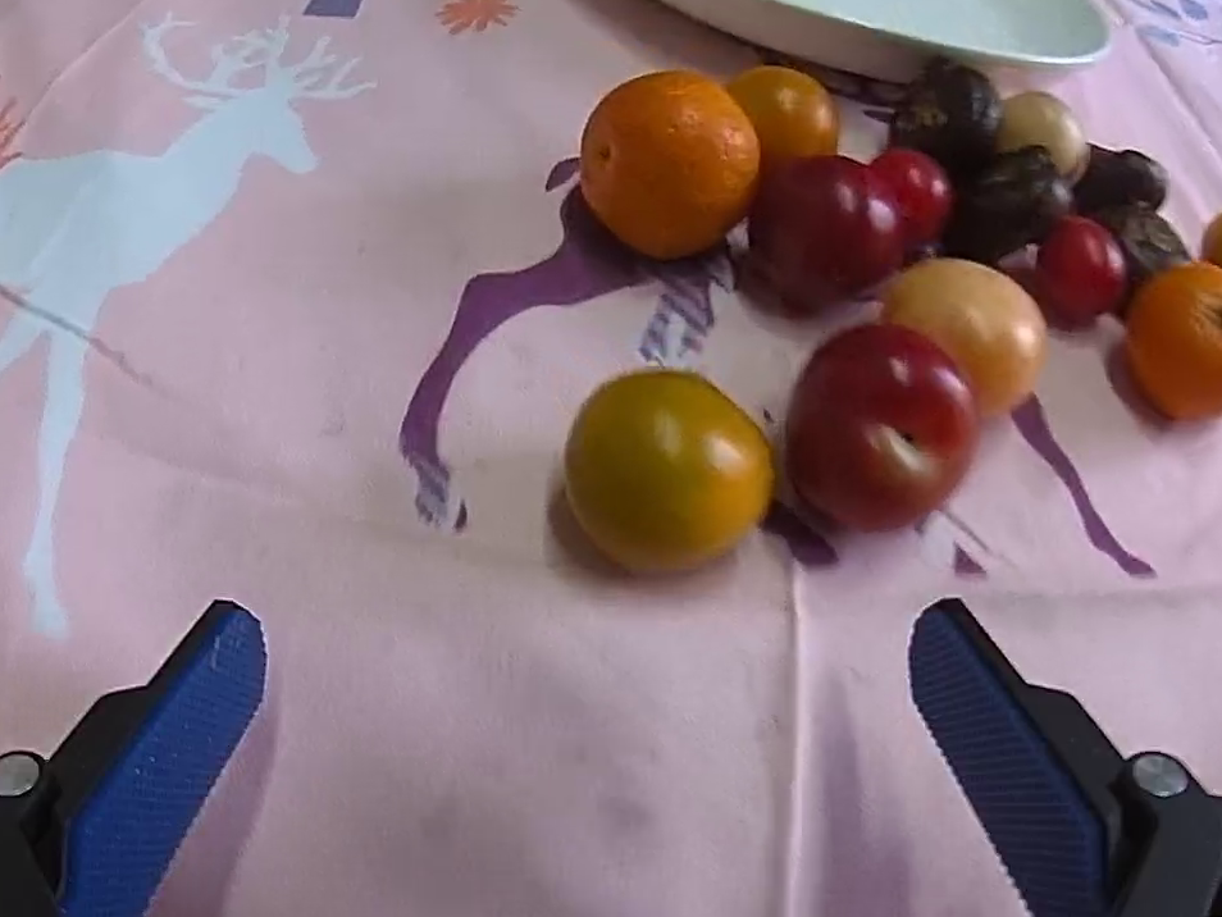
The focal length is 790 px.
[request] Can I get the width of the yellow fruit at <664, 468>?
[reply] Close to 0.036 m.
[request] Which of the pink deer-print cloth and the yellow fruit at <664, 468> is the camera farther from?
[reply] My answer is the pink deer-print cloth.
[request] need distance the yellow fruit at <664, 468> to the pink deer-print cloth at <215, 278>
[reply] They're about 0.129 m apart.
